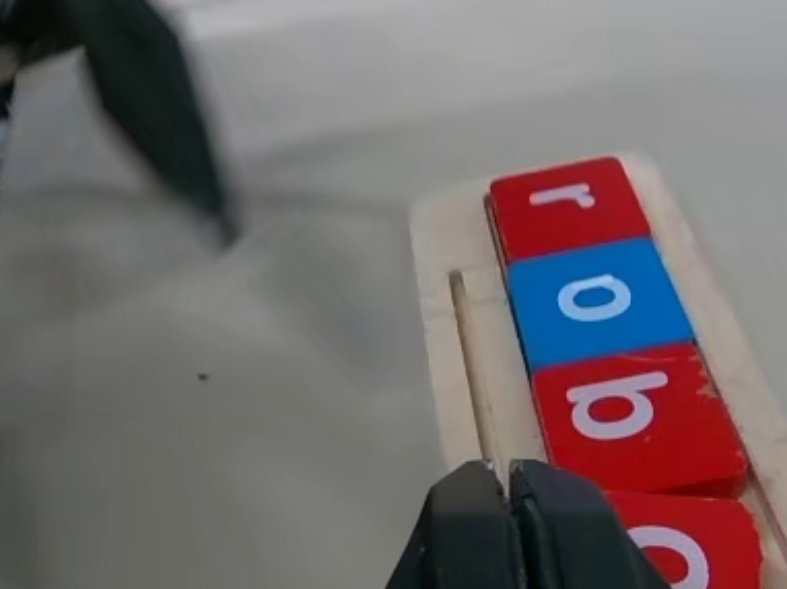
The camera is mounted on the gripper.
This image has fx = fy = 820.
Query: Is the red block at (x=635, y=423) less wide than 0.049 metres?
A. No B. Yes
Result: B
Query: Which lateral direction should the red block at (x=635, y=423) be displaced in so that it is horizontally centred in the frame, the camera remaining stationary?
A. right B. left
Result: B
